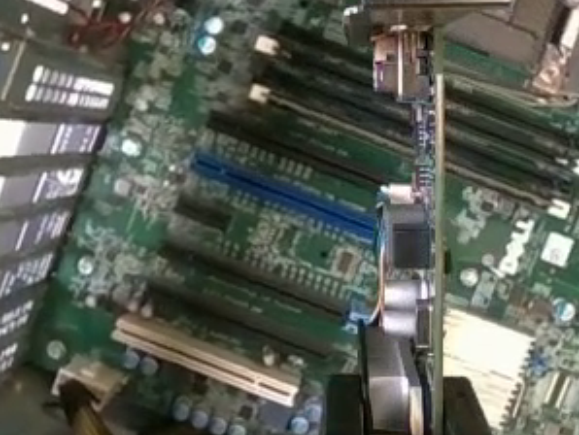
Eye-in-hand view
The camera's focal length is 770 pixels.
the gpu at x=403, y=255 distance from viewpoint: 15 cm
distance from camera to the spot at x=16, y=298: 33 cm
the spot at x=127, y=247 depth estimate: 36 cm
